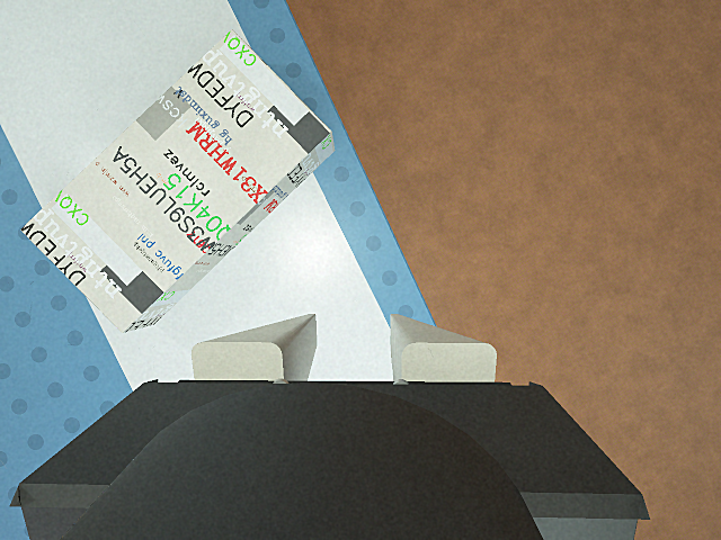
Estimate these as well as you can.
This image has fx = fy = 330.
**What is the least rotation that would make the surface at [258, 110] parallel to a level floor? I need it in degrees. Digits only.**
0

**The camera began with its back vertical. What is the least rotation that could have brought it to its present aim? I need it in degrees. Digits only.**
89

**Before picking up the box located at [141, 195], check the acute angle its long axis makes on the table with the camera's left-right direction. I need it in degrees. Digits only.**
44

